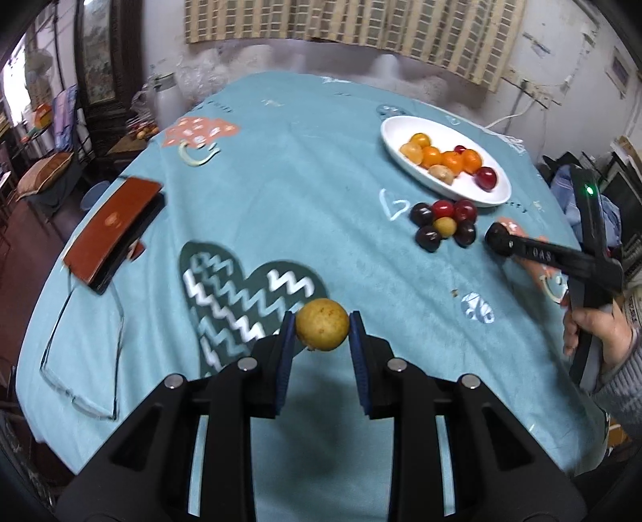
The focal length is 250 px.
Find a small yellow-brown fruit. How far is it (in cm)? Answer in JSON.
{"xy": [322, 321], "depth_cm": 10.4}
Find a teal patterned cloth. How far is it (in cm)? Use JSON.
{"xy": [297, 213], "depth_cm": 26.9}
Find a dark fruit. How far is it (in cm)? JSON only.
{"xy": [426, 236], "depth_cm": 25.1}
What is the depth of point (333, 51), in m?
0.823
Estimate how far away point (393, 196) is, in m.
0.307
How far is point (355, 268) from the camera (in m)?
0.236
